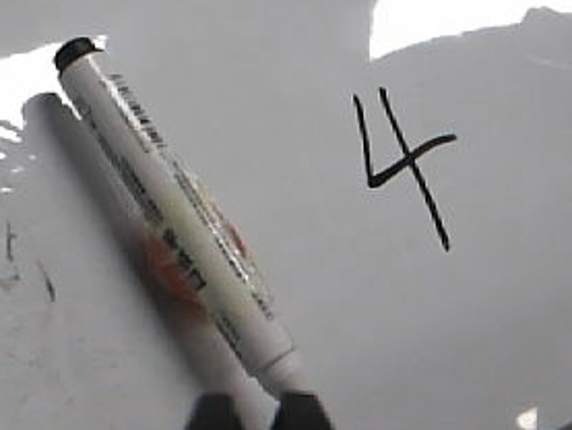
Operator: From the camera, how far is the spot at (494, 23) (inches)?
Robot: About 16.1 in from the camera.
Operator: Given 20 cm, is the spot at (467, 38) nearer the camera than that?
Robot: no
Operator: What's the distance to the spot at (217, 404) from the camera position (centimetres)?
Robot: 10.7 cm or so.
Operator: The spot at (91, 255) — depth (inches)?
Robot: Estimated at 10.7 in.
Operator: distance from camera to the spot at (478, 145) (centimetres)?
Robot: The depth is 37.3 cm.
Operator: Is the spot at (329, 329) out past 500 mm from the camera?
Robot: no
